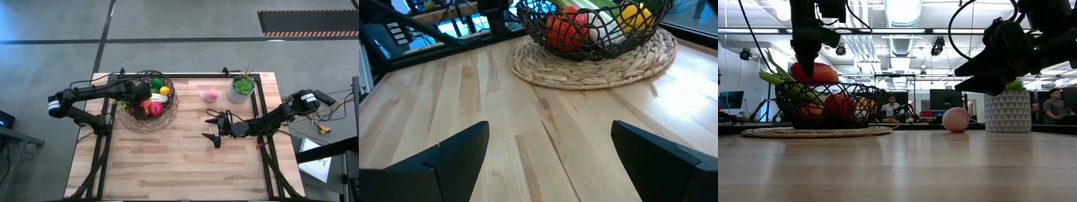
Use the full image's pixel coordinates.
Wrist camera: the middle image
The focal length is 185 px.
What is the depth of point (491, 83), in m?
0.378
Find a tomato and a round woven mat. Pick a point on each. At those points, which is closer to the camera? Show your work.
Tomato: at (568, 23), depth ≈ 30.8 cm
Round woven mat: at (594, 67), depth ≈ 34.7 cm
Comparison: 30.8 < 34.7
Answer: tomato
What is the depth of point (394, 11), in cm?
49.3
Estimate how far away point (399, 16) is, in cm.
49.9
